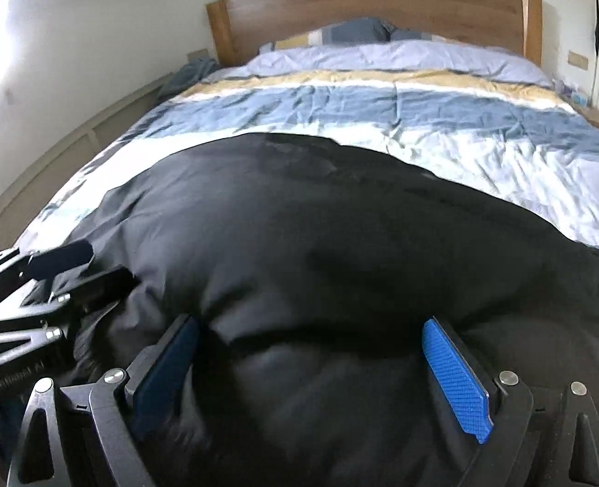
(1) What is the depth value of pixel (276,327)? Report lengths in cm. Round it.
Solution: ~11 cm
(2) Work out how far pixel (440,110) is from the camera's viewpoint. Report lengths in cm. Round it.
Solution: ~59 cm
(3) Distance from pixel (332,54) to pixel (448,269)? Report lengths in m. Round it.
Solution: ~1.25 m
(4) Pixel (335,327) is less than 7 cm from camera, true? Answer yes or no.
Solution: no
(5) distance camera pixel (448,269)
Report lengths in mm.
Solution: ~111 mm
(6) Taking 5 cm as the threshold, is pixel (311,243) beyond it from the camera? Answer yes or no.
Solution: yes
